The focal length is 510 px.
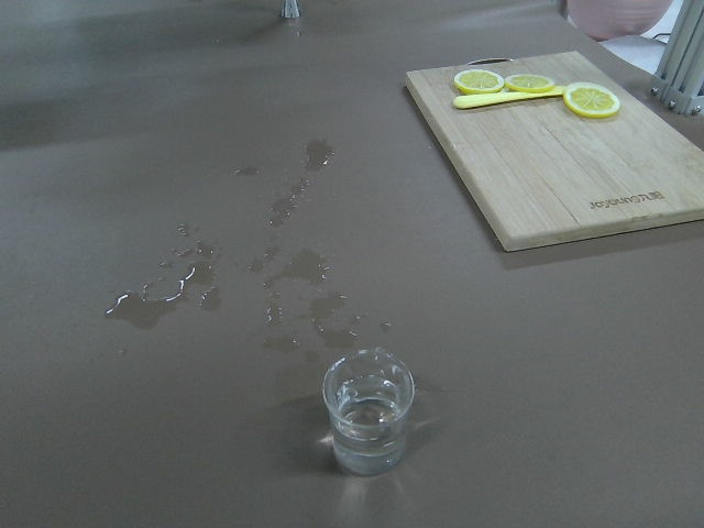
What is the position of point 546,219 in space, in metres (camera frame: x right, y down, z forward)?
(0.166, -0.037, 0.437)

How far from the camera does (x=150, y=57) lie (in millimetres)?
755

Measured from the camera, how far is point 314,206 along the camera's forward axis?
1.605 ft

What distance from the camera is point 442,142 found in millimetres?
548

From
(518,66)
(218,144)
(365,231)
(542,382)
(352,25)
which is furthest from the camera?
(352,25)

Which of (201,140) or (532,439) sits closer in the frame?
(532,439)

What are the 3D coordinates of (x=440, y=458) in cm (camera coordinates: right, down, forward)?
(5.3, 12.0, 31.1)

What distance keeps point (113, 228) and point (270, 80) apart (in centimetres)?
32.0

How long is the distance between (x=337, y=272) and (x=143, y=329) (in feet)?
0.515

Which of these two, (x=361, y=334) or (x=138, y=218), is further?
(x=138, y=218)

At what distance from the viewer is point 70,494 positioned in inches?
11.81

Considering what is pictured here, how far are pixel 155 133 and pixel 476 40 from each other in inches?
18.94

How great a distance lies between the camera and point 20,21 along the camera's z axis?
34.84 inches

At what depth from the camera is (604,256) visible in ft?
1.403

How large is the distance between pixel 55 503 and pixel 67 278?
195 mm

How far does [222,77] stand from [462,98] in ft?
1.094

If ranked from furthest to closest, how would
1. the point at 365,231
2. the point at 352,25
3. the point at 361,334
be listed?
the point at 352,25 > the point at 365,231 > the point at 361,334

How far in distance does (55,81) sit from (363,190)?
502mm

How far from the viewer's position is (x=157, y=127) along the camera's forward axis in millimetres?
607

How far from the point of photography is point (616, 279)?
1.342 ft

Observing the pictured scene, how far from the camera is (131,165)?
54.9 centimetres

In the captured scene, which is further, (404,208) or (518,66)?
(518,66)

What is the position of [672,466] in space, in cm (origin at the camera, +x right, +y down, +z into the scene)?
(19.0, 12.2, 30.1)
